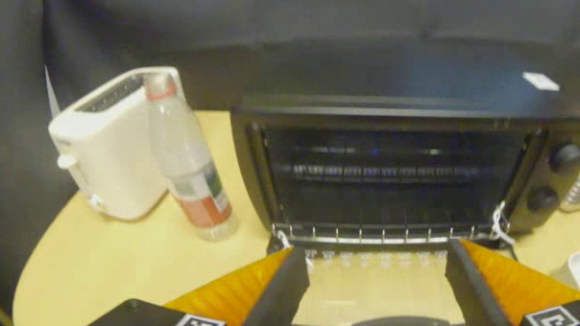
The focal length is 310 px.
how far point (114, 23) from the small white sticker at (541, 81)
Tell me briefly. Close to 80.5 cm.
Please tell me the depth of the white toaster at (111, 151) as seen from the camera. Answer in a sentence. The depth is 35.4 cm.
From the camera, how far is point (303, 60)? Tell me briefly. Close to 34.6 cm.
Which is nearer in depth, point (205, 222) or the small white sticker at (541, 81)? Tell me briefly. Should be the small white sticker at (541, 81).
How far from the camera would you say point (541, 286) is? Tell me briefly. Depth: 7.6 cm.
